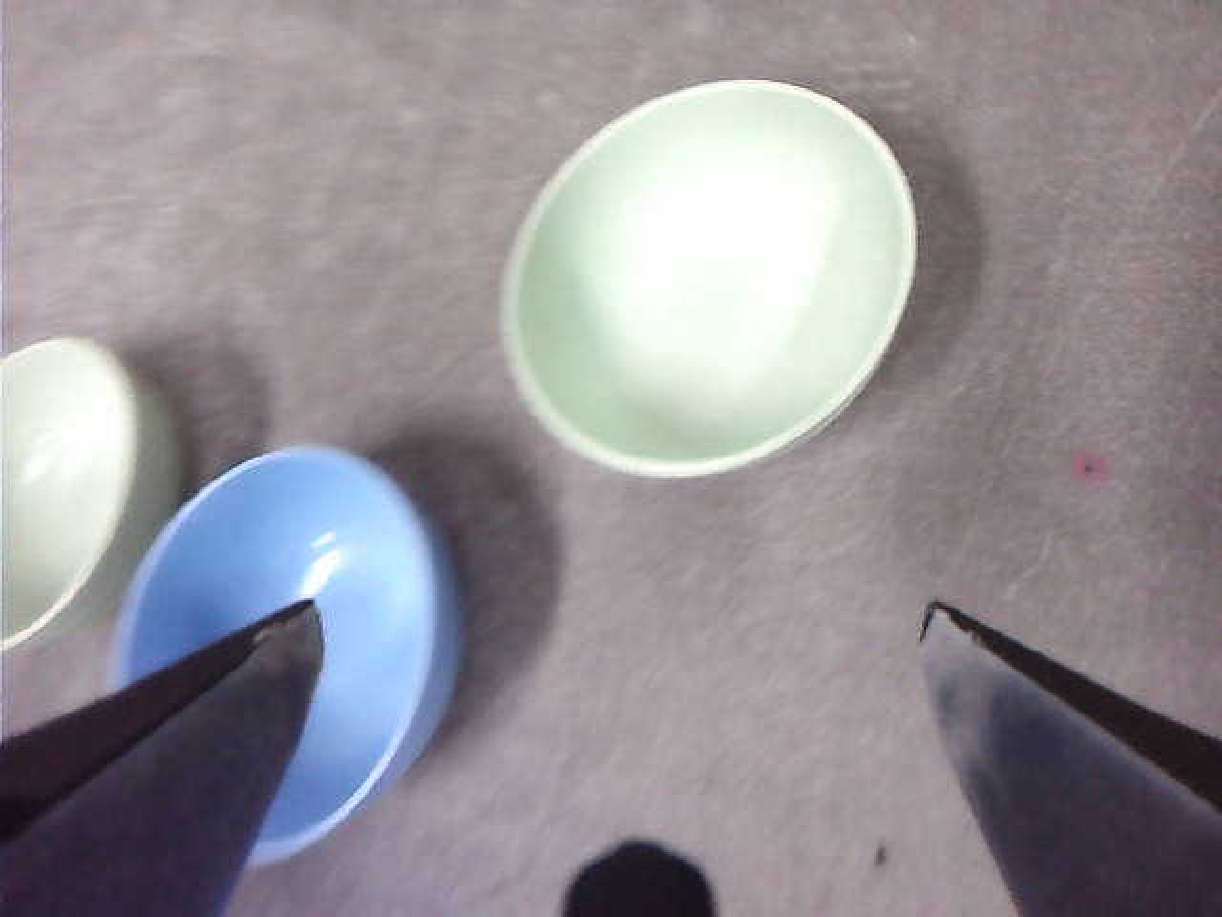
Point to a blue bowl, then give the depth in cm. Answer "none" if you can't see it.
(365, 660), 34.7 cm

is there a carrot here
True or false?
False.

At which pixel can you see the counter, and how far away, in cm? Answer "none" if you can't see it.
(802, 633), 28.9 cm

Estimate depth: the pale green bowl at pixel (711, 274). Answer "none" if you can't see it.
33.3 cm.

